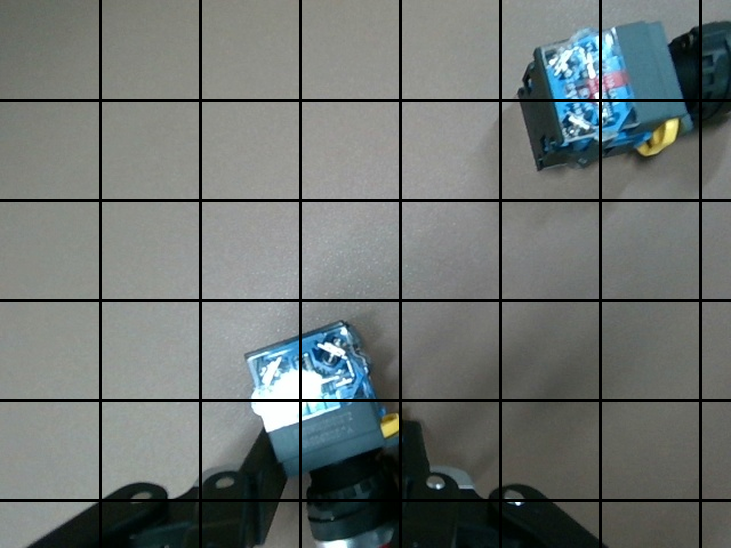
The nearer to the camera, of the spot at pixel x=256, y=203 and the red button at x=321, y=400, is the red button at x=321, y=400.
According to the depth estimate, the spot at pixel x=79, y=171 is 17.3 centimeters from the camera.
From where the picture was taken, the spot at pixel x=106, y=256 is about 16.9 centimeters away.
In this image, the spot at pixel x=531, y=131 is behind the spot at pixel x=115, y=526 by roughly 6.3 centimeters.
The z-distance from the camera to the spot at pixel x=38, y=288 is 16.9 centimeters.
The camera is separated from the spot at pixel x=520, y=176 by 16.3 centimeters.
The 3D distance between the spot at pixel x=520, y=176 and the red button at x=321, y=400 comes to 10.7 centimeters.
